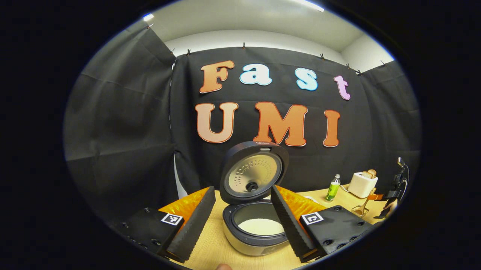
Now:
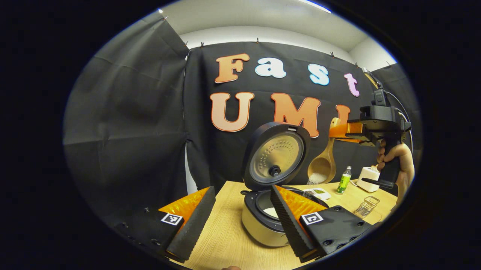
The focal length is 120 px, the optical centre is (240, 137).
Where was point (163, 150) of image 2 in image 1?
[152, 162]
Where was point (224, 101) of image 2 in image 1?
[208, 112]
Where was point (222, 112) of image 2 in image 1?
[207, 123]
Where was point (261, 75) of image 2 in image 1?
[246, 83]
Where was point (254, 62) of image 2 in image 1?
[239, 69]
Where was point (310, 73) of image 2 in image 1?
[297, 78]
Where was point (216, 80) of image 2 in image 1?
[201, 90]
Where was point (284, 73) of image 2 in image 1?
[269, 80]
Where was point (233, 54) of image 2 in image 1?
[218, 61]
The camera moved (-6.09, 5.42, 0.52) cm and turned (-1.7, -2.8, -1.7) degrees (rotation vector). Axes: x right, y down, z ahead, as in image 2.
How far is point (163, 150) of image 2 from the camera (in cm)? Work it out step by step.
Match in image 1: (152, 162)
Lens distortion: too large to triangulate
Estimated depth ≈ 62.5 cm
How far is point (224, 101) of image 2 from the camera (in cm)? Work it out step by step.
Match in image 1: (208, 112)
Lens distortion: too large to triangulate
Estimated depth ≈ 80.8 cm
